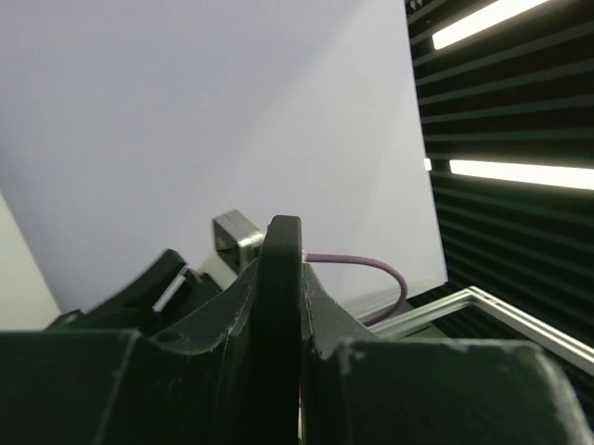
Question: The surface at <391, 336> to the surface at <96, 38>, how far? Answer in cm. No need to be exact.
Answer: ~91 cm

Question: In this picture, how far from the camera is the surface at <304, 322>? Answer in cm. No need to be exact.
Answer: ~9 cm

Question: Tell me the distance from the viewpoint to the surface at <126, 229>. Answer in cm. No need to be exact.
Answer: ~79 cm

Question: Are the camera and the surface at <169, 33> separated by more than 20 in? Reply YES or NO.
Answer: YES

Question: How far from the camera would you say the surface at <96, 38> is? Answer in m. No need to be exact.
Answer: ~0.70 m

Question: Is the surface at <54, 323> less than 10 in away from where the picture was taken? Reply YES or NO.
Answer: NO

